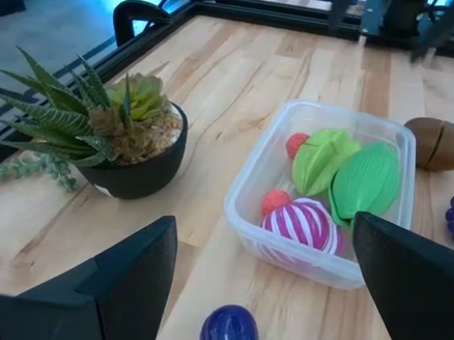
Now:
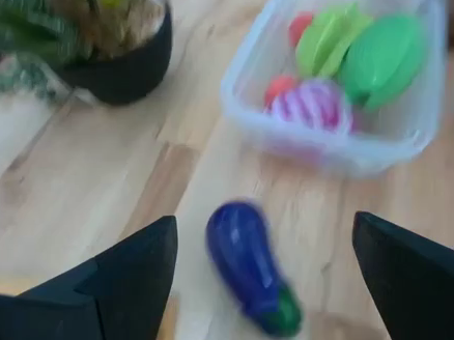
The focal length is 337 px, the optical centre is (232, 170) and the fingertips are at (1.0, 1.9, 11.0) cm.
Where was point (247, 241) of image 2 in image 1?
out of view
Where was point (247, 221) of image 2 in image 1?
[239, 325]
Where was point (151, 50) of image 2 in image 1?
[167, 156]
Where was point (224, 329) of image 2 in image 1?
out of view
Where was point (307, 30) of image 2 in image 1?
[302, 148]
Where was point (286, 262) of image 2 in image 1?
out of view
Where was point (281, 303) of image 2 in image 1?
out of view
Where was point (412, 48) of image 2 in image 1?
[389, 177]
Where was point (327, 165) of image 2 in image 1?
[314, 274]
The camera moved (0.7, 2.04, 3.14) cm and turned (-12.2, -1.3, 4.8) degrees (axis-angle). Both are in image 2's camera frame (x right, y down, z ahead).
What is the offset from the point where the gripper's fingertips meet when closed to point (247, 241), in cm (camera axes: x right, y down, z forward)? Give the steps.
Same point in image 1: out of view, so can't triangulate
Depth ≈ 17.2 cm
Right of the camera = (x − centre x) × depth / focal length = (247 − 232) × 17.2 / 337 = 0.8 cm
Down from the camera = (y − centre y) × depth / focal length = (241 − 170) × 17.2 / 337 = 3.6 cm
From the fingertips = (right, down, depth) − fingertips = (0.8, 3.6, 17.2) − (1.0, 1.9, 11.0) = (-0.2, 1.7, 6.2) cm
Is that point where the fingertips would close? no
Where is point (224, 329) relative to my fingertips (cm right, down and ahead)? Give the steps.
Same point in image 1: out of view, so can't triangulate
Depth ≈ 17.6 cm
Right of the camera = (x − centre x) × depth / focal length = (224 − 232) × 17.6 / 337 = -0.4 cm
Down from the camera = (y − centre y) × depth / focal length = (329 − 170) × 17.6 / 337 = 8.3 cm
From the fingertips = (right, down, depth) − fingertips = (-0.4, 8.3, 17.6) − (1.0, 1.9, 11.0) = (-1.4, 6.4, 6.6) cm
Is that point where the fingertips would close? no
